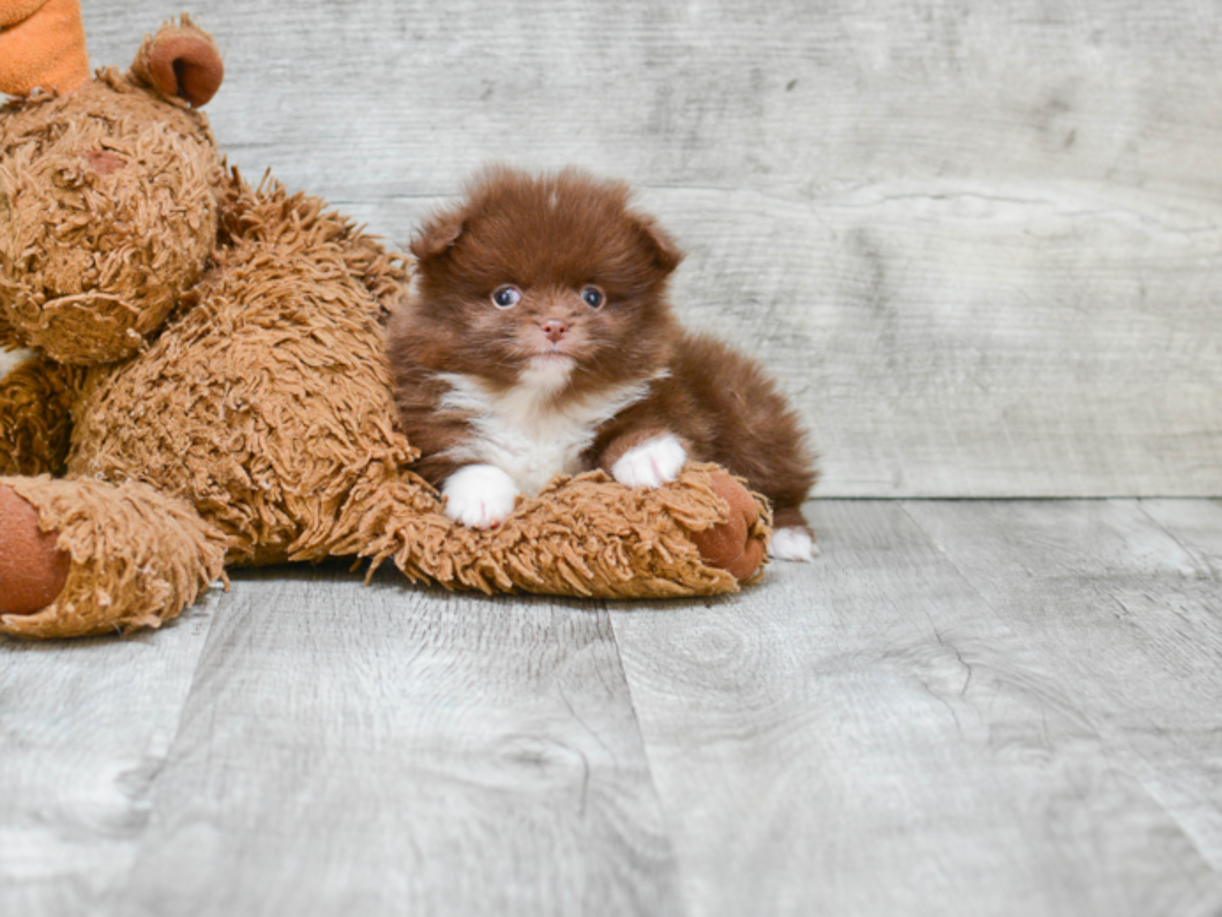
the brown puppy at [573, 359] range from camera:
84.5 cm
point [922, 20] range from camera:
103.6 cm
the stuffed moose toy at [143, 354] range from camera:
87.6 cm
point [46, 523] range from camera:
76.8 cm
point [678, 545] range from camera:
83.2 cm
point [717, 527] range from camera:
83.7 cm
